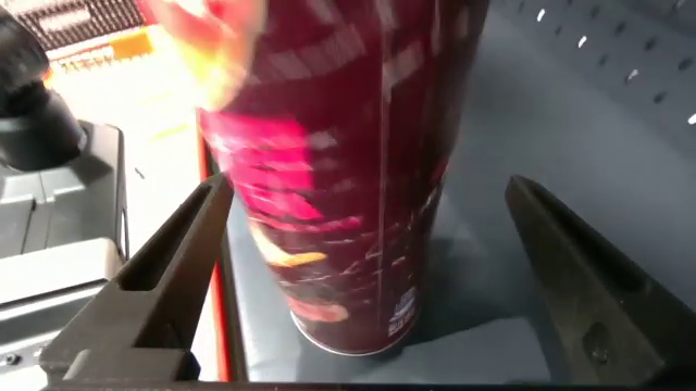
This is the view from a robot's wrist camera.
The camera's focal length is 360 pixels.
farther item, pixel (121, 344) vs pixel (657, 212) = pixel (657, 212)
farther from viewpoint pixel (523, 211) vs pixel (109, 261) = pixel (109, 261)
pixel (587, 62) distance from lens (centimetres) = 26
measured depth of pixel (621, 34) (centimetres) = 24
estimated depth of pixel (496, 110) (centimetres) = 26
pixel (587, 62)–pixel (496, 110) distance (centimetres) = 8
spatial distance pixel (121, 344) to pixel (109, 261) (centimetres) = 36
